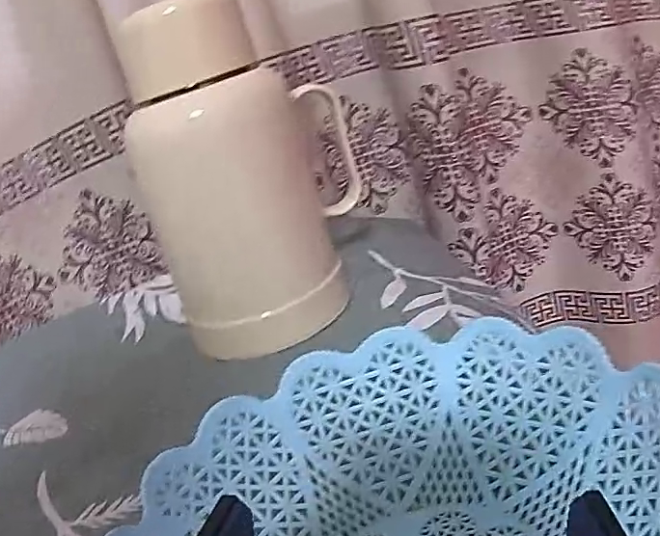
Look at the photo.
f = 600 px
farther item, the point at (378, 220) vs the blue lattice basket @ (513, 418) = the point at (378, 220)
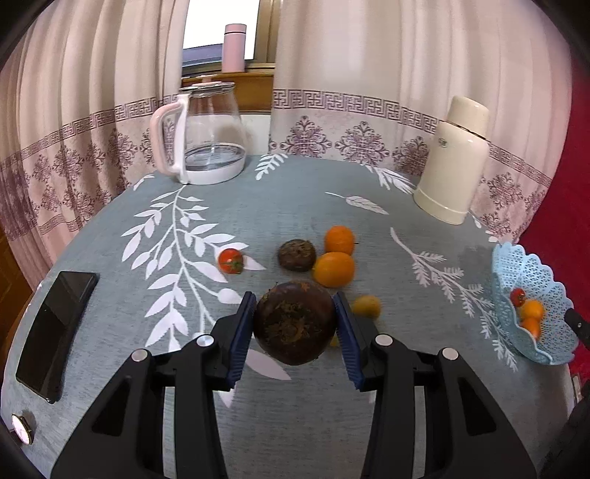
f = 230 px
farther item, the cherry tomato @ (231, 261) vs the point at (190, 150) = the point at (190, 150)
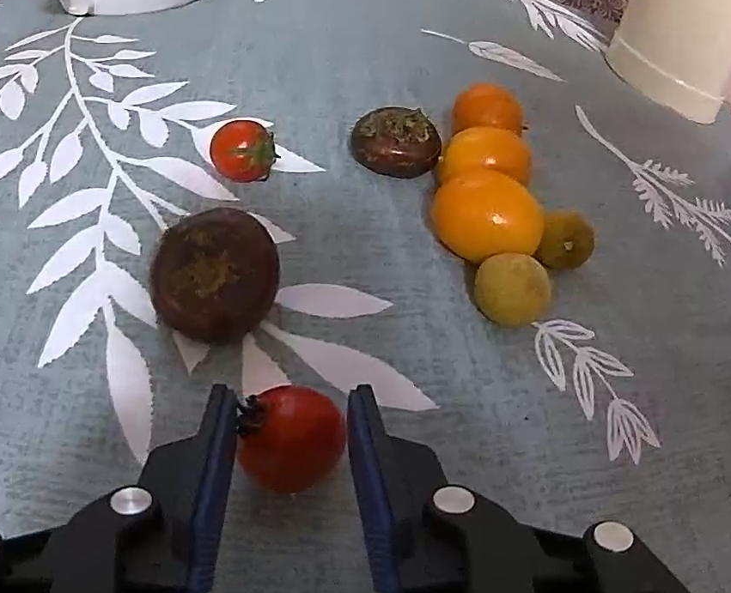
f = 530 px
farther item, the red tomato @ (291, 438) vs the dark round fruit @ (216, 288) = the dark round fruit
